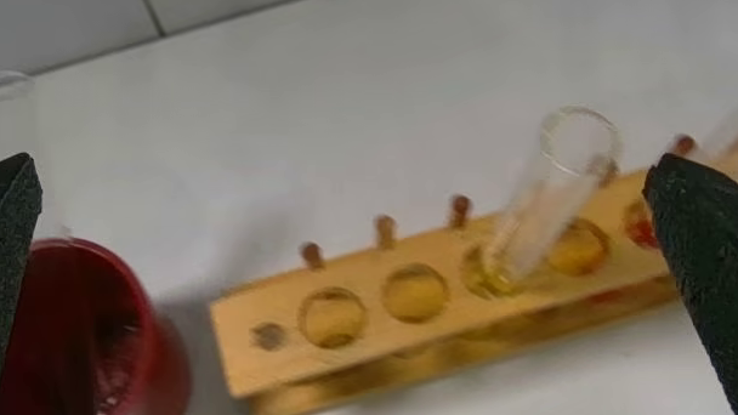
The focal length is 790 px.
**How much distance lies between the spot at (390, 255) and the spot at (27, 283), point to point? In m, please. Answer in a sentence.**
The spot at (27, 283) lies at a distance from the spot at (390, 255) of about 0.145 metres.

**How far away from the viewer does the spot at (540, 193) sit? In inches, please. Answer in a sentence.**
In this image, the depth of the spot at (540, 193) is roughly 8.4 inches.

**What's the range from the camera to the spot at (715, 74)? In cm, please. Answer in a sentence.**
The distance between the lens and the spot at (715, 74) is 41.0 centimetres.

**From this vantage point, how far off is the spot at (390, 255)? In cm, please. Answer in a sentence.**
The z-distance from the camera to the spot at (390, 255) is 28.2 centimetres.

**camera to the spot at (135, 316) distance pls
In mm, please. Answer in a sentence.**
In this image, the depth of the spot at (135, 316) is roughly 354 millimetres.

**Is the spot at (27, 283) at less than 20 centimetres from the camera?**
No

